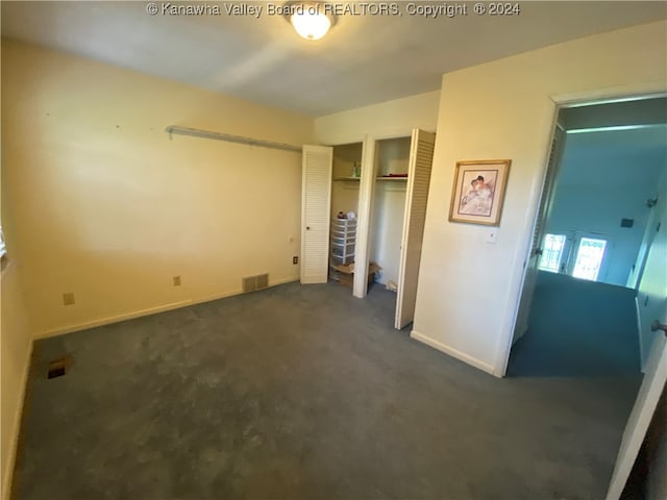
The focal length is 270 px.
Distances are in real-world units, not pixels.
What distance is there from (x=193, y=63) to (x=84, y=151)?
123 cm

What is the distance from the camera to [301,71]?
2402mm

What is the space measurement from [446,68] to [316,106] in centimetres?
173

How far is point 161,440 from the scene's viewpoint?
1.54 metres

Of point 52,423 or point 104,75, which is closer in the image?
point 52,423

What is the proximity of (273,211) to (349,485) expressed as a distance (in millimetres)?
3154

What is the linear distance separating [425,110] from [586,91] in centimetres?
140

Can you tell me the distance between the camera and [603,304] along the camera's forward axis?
3902 millimetres

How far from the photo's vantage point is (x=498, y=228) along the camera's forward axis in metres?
2.15

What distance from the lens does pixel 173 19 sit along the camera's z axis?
1722 millimetres

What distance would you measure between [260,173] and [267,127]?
600 millimetres

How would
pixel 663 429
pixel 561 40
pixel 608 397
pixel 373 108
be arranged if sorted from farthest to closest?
pixel 373 108 → pixel 608 397 → pixel 561 40 → pixel 663 429

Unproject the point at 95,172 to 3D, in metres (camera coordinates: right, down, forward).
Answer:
(-2.16, -0.70, 2.48)

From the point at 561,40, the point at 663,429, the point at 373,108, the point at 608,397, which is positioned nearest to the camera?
the point at 663,429

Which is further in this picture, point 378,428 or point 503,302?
point 503,302

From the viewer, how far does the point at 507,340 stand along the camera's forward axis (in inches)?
86.1

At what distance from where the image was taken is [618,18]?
1479 mm

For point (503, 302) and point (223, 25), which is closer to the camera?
point (223, 25)

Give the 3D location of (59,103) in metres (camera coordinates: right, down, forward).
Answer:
(-2.26, -1.21, 2.26)

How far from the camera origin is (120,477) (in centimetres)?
134

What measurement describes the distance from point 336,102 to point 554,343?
3.55 meters

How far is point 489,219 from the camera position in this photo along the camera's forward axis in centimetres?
218

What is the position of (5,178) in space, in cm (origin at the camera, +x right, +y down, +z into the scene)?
(-252, -55, 211)
